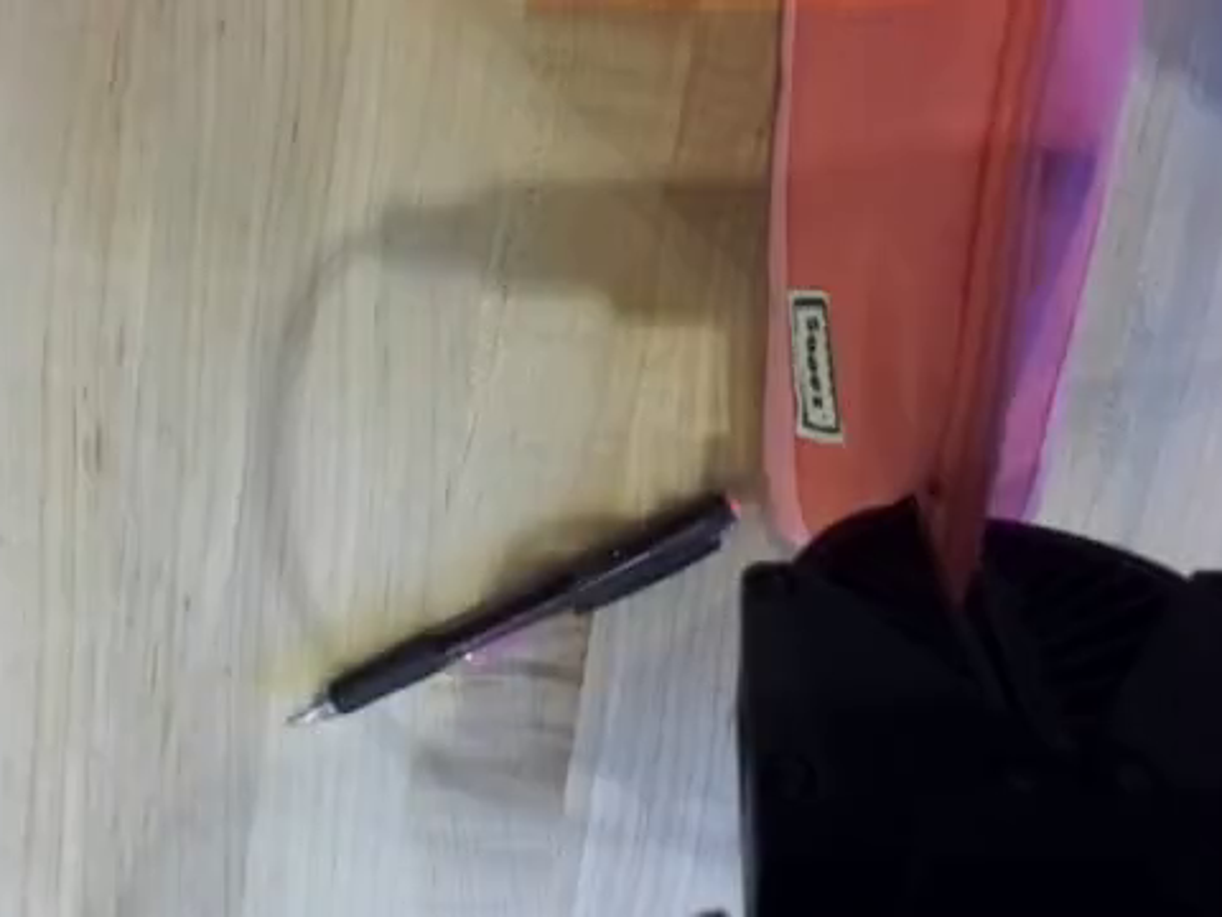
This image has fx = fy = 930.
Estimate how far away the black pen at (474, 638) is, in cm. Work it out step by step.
True size: about 14.7 cm
Opposite edges: (296, 725), (738, 510)
Size in the image = sqrt((738 - 296)^2 + (725 - 510)^2) = 492 px
Depth = focal length * true size / size in the image = 930 * 14.7 / 492 = 27.8 cm
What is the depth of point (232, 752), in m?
0.277
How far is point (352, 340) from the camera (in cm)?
26.3
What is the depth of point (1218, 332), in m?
0.271
